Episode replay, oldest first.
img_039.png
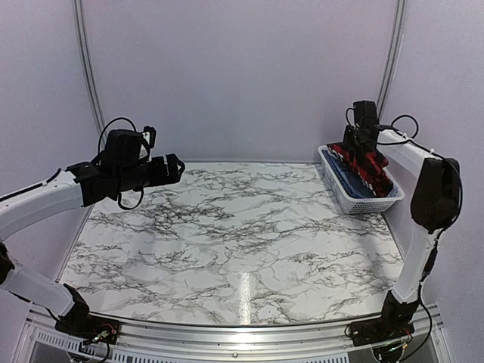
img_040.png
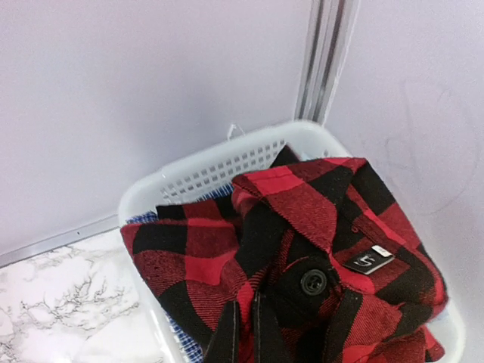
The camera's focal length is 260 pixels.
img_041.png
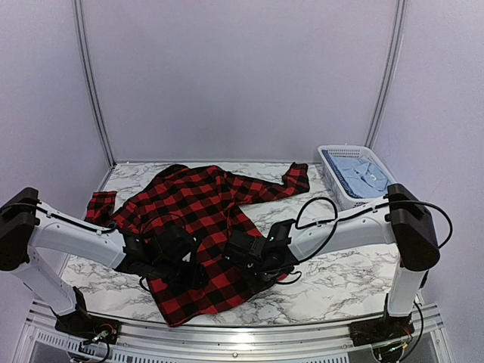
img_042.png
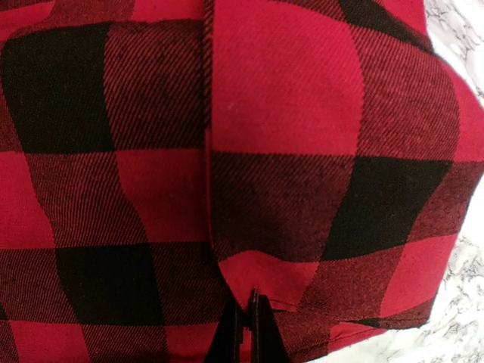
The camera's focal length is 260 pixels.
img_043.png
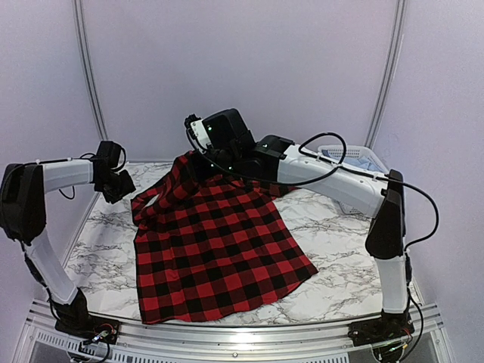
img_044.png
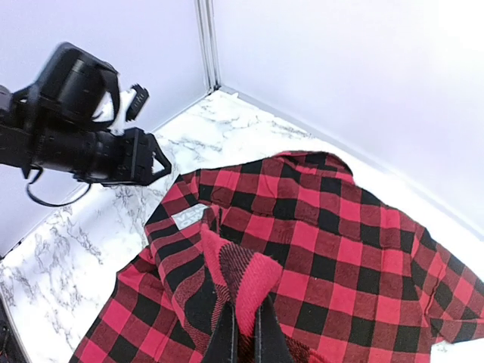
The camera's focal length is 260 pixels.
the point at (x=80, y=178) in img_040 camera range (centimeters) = 29
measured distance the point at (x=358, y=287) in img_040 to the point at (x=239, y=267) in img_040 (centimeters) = 5
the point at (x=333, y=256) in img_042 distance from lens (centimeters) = 8
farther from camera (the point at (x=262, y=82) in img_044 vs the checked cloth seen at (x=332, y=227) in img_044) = point at (x=262, y=82) in img_044
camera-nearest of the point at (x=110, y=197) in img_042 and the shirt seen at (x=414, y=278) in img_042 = point at (x=110, y=197) in img_042
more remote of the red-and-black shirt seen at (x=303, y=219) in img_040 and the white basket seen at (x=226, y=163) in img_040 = white basket
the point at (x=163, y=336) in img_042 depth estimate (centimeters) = 9
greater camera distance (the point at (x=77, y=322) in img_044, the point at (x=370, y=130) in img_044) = point at (x=370, y=130) in img_044
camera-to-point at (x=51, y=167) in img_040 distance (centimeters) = 26
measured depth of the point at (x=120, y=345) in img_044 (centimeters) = 30
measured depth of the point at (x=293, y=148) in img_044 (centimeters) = 52
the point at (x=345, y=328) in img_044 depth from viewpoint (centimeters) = 30
